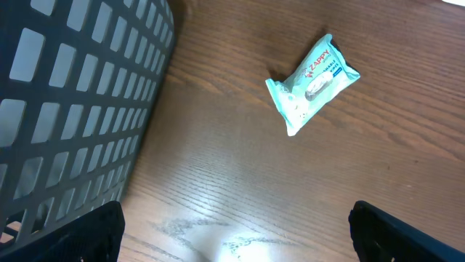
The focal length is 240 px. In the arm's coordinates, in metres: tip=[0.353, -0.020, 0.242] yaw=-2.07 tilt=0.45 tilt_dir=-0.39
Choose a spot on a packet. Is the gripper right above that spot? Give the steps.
Packet: pixel (325, 75)
Going straight down, the gripper lands at: (242, 153)
Gap right in the image ≈ 0.103 m
Gap up in the image ≈ 0.105 m
Image right, in the arm's axes = (cos(yaw), sin(yaw)) = (cos(-2.07), sin(-2.07)) = (-0.479, -0.878)
Image up, in the arm's axes = (-sin(yaw), cos(yaw)) = (0.878, -0.479)
Move = gap right × image right + gap up × image up = 0.103 × (-0.479, -0.878) + 0.105 × (0.878, -0.479) = (0.043, -0.141) m
Target = tip + move = (0.353, -0.020) + (0.043, -0.141) = (0.396, -0.161) m
Distance to move = √(0.043² + (-0.141)²) = 0.147 m
Lined up (within 0.02 m)? 0.147 ≥ 0.02, so no
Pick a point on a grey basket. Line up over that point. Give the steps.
Grey basket: pixel (86, 48)
Going straight down, the gripper lands at: (242, 153)
Gap right in the image ≈ -0.104 m
Gap up in the image ≈ 0.089 m
Image right, in the arm's axes = (cos(yaw), sin(yaw)) = (cos(-2.07), sin(-2.07)) = (-0.479, -0.878)
Image up, in the arm's axes = (-sin(yaw), cos(yaw)) = (0.878, -0.479)
Move = gap right × image right + gap up × image up = -0.104 × (-0.479, -0.878) + 0.089 × (0.878, -0.479) = (0.128, 0.049) m
Target = tip + move = (0.353, -0.020) + (0.128, 0.049) = (0.481, 0.029) m
Distance to move = √(0.128² + 0.049²) = 0.137 m
Lined up before the move (within 0.02 m)? 0.137 ≥ 0.02, so no
